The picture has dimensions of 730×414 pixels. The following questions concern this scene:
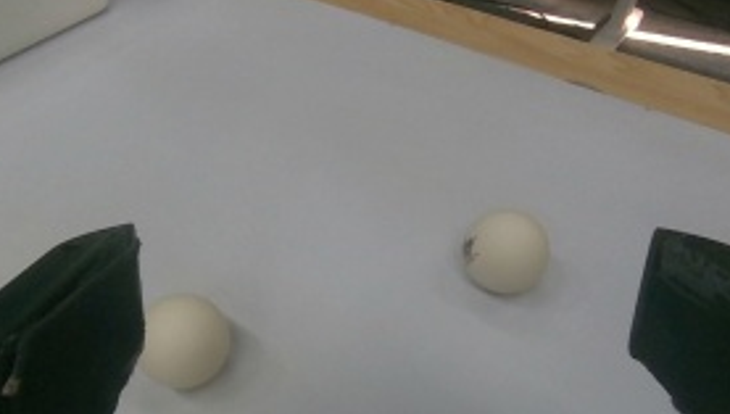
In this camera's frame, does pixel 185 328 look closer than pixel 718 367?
No

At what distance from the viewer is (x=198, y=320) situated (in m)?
0.227

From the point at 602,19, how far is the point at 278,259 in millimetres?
1751

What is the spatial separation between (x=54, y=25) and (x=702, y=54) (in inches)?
68.05

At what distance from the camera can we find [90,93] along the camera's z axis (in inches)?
15.74

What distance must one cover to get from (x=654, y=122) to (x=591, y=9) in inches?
64.14

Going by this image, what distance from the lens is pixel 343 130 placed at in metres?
0.376

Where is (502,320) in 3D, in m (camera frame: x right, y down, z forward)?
(0.065, 0.054, 0.276)

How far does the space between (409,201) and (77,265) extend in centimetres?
26.9

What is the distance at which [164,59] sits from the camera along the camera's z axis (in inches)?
17.03

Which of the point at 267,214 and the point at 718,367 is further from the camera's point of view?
the point at 267,214

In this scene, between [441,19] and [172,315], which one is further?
[441,19]

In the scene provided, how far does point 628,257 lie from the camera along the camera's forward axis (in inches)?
12.05

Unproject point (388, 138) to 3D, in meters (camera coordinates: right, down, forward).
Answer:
(0.014, -0.044, 0.371)

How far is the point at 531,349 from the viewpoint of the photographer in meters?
0.266

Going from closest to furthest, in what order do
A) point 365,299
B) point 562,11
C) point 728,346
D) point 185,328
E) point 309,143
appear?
point 728,346, point 185,328, point 365,299, point 309,143, point 562,11

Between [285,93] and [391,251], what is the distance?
160 millimetres

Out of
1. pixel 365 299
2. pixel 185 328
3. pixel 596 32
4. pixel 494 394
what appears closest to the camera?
pixel 185 328

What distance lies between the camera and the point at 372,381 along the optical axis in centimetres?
25.2

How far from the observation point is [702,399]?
78mm

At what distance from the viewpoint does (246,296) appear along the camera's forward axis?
0.281m

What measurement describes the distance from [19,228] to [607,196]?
334mm

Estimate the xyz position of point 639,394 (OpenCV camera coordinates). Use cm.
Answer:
(11.8, 8.1, 25.1)
